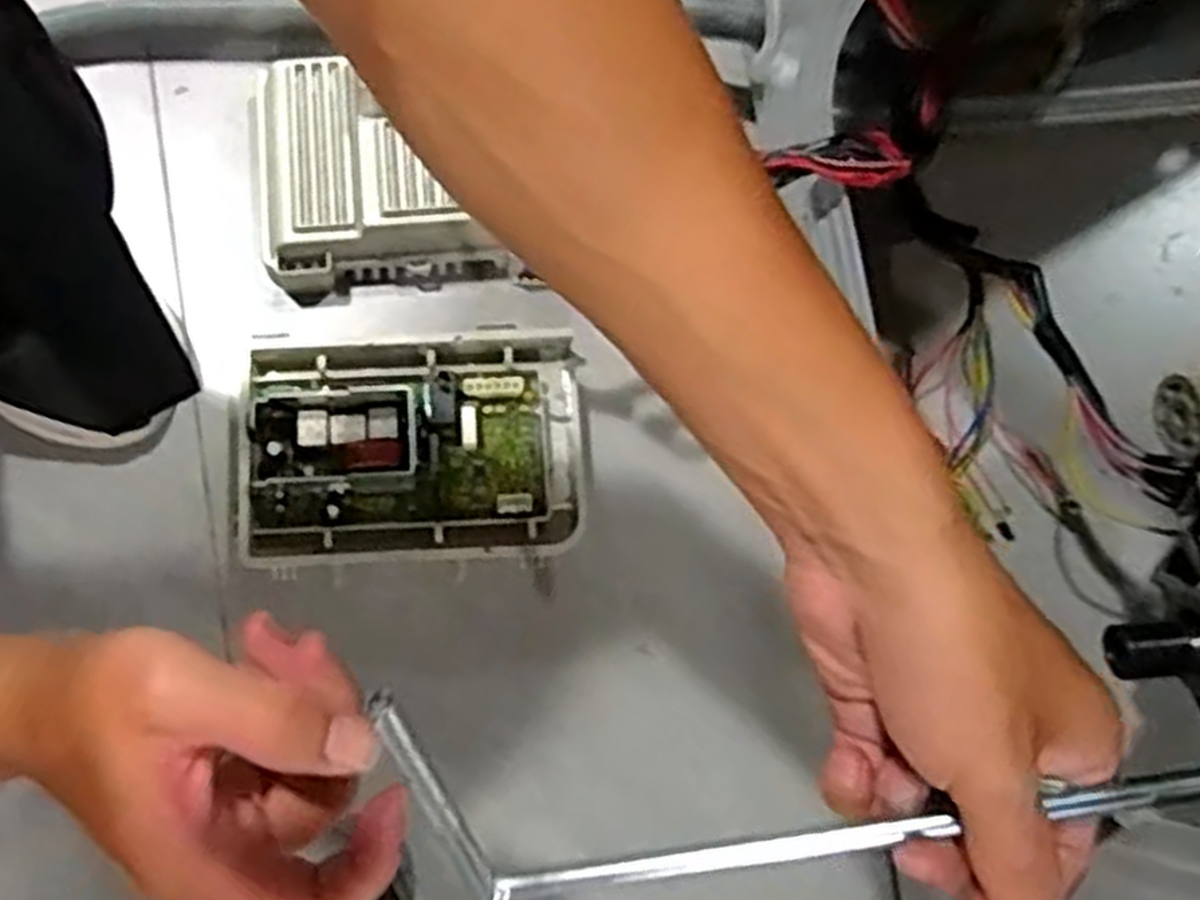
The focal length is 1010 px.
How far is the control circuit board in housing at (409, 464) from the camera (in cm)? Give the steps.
Opposite edges: (235, 455), (585, 440)
Physical size ≈ 18.9 cm
Apparent size = sqrt((585 - 235)^2 + (455 - 440)^2) = 350 px
Distance = focal length * physical size / apparent size = 1010 * 18.9 / 350 = 54.5 cm
